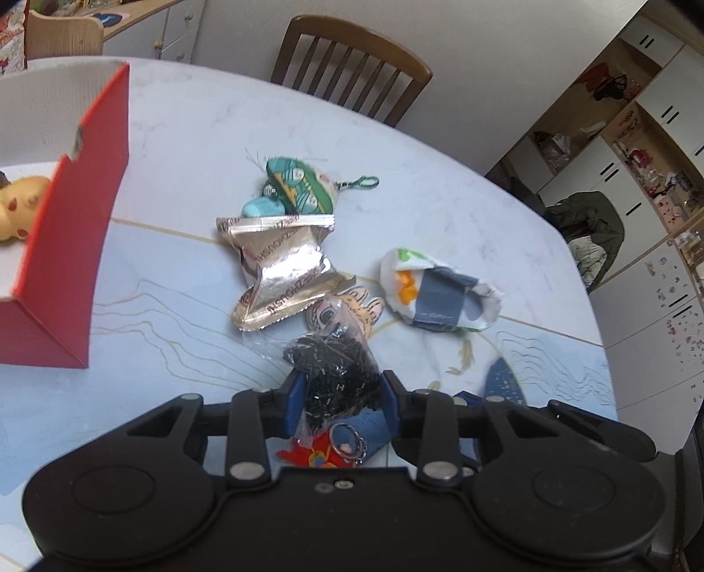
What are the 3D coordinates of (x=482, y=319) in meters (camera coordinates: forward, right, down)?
(0.284, 0.127, 0.017)

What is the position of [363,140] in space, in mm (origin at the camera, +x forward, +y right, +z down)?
(409, 24, -218)

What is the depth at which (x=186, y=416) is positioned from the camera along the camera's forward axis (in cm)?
8.0

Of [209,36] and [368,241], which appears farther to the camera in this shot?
[209,36]

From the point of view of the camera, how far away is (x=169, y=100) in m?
0.30

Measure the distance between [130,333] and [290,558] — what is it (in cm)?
20.4

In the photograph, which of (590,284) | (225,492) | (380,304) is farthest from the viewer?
(590,284)

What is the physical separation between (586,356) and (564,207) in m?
1.33

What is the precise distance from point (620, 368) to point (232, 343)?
82.83 inches

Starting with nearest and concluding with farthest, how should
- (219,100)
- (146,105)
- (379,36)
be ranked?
(146,105), (219,100), (379,36)

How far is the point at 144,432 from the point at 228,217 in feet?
0.74

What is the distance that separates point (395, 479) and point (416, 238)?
1.059ft

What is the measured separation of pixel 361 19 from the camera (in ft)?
2.38

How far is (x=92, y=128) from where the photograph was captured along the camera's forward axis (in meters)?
0.14

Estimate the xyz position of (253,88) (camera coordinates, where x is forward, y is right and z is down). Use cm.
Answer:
(37.2, -12.6, -29.2)

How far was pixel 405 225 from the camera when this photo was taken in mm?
356

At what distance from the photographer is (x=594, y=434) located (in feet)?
0.45

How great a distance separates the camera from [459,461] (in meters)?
0.06

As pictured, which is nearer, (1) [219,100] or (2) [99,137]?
(2) [99,137]

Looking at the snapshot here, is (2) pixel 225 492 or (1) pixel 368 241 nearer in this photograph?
(2) pixel 225 492

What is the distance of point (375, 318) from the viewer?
0.800ft

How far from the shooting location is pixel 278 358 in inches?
8.97

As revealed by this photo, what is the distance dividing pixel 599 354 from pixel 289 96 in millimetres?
662
